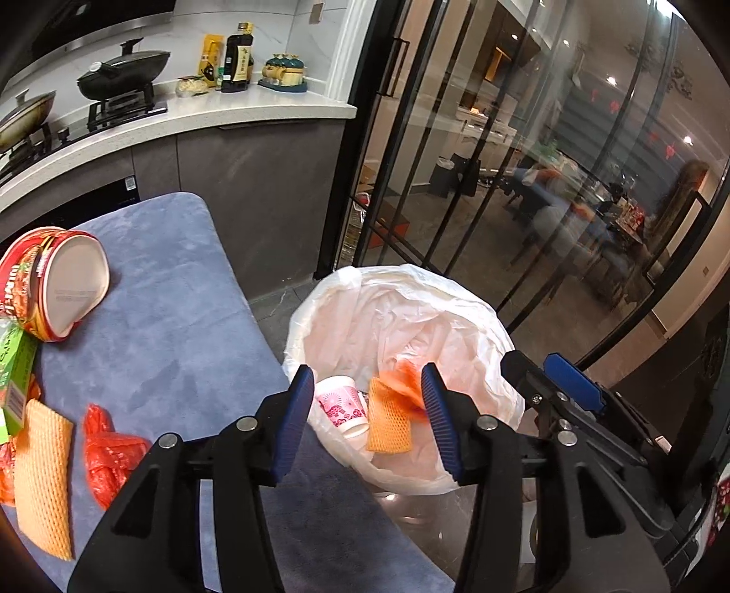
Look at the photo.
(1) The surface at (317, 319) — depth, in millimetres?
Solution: 275 mm.
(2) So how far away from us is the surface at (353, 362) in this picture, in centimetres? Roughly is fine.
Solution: 42 cm.
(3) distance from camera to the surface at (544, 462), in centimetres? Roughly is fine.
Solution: 6 cm.
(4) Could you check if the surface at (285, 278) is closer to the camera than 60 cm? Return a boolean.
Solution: False
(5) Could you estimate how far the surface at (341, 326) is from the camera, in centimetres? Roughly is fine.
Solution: 35 cm.
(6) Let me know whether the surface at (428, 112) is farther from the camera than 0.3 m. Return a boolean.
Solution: True
